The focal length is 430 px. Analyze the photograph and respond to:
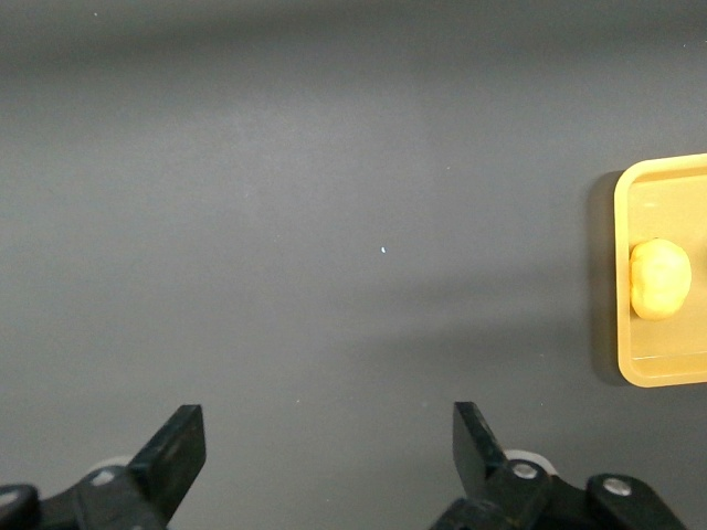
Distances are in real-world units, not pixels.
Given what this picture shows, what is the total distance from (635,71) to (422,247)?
12.13 inches

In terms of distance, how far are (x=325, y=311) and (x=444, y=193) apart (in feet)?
0.659

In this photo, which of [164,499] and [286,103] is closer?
[164,499]

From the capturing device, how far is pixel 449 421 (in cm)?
54.6

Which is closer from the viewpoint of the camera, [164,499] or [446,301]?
[164,499]

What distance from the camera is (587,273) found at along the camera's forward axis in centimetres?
51.3

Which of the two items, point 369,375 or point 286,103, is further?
point 369,375

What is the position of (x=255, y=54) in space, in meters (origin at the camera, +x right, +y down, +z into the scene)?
(-0.114, -0.243, 0.481)

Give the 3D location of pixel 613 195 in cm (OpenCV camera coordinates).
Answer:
(30.1, -8.6, 49.8)

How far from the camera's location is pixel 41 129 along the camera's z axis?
497mm

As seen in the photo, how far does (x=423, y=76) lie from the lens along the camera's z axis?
48.1cm

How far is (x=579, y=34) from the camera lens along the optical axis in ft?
1.546

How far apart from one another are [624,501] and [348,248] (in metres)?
0.434

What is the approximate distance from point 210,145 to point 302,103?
11.7 centimetres

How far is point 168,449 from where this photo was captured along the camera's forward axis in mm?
123

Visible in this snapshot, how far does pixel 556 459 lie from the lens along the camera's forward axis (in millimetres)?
552

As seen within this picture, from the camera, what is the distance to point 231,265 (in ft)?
1.703
